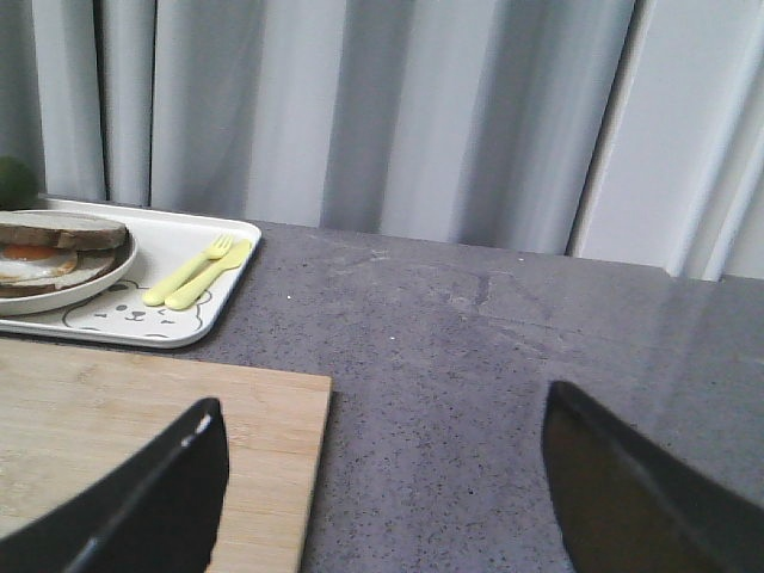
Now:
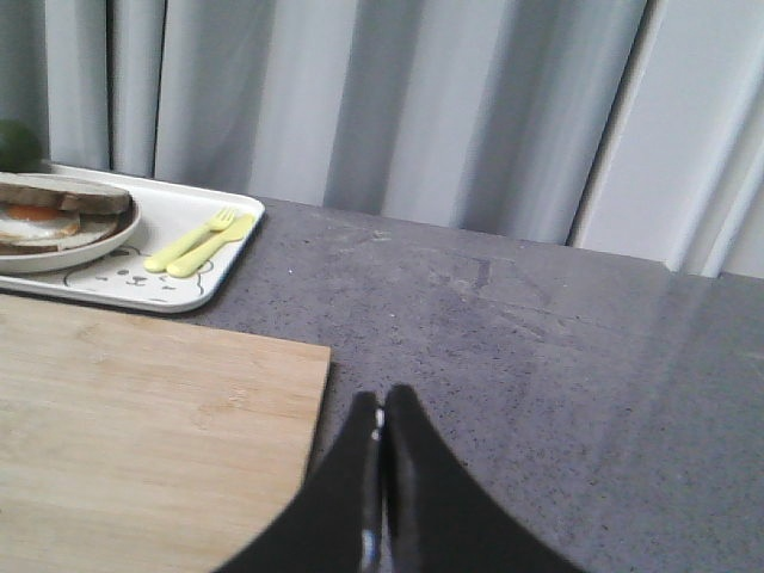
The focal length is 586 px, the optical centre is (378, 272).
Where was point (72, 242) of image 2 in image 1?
[69, 280]
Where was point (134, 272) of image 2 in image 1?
[133, 307]
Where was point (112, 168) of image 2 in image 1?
[109, 199]
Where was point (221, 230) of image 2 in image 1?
[218, 258]
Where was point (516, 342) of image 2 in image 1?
[518, 359]
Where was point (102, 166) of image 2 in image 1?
[98, 197]
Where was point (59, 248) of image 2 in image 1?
[56, 287]
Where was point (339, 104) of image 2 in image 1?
[331, 125]
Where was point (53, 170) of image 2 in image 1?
[49, 205]
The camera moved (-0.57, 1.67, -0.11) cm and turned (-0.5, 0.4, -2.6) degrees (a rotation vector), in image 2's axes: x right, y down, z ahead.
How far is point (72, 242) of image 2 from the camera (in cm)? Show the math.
Same point in image 1: (69, 280)
Lens distortion: small
With the camera's turn undone = (69, 280) rotated by (0.5, -0.4, 2.6) degrees = (64, 261)
Shift in y = 261 - 242 = 19 px
Pixels from centre = 261 - 272 = -11 px
Depth = (focal length * move down - pixels from centre * move ahead) / shift = (586 * 1.67 - (-11) * (-0.11)) / 19 = (978.62 - 1.21) / 19 = 977.41 / 19 = 51.4 cm
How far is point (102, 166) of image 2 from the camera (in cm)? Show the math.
Same point in image 1: (98, 197)
Lens distortion: small
With the camera's turn undone = (98, 197) rotated by (0.5, -0.4, 2.6) degrees = (96, 179)
Shift in y = 179 - 166 = 13 px
Pixels from centre = 179 - 272 = -93 px
Depth = (focal length * move down - pixels from centre * move ahead) / shift = (586 * 1.67 - (-93) * (-0.11)) / 13 = (978.62 - 10.23) / 13 = 968.39 / 13 = 74.5 cm
